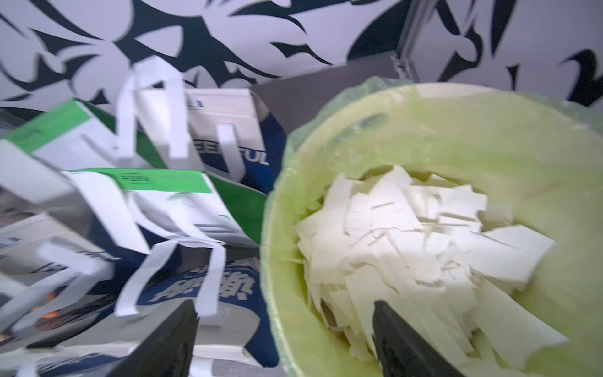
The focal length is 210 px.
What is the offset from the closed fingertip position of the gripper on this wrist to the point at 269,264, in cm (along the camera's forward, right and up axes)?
(6.6, -1.7, -0.3)

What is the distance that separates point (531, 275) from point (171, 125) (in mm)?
419

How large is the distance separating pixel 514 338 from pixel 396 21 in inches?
22.95

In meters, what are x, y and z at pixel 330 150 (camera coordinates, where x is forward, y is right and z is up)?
(0.193, 0.037, 0.034)

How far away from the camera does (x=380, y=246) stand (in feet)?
0.82

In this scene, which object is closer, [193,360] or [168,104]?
[193,360]

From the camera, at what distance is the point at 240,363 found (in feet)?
0.70

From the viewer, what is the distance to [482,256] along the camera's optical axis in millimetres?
223

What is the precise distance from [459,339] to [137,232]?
418 mm

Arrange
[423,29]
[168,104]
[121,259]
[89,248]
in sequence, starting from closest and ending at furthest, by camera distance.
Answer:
[168,104], [89,248], [121,259], [423,29]

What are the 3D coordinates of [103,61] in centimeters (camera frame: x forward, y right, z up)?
(52.9, -46.8, 30.3)

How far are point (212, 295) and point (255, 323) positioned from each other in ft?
0.19

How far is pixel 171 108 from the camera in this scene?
0.879ft

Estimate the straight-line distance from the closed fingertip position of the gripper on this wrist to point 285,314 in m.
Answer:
0.07

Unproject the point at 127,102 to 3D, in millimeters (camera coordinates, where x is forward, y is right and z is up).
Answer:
(277, -214, 107)

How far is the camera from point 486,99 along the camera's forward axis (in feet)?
0.55

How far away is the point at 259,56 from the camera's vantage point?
551 millimetres

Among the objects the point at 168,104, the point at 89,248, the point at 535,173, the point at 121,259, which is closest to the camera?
the point at 535,173

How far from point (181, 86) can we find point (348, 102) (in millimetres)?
212

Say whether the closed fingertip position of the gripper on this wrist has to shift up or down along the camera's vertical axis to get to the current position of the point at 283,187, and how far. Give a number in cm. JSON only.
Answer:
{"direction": "up", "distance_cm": 5.3}

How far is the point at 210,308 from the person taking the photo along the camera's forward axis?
8.88 inches

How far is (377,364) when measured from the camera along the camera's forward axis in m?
0.23

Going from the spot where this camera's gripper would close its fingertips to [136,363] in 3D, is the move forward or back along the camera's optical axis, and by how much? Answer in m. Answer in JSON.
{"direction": "back", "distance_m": 0.034}

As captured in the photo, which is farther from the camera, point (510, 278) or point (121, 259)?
point (121, 259)

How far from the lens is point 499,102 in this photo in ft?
0.54

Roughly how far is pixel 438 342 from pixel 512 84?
1.228 ft

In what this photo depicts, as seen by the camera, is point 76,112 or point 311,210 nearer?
point 311,210
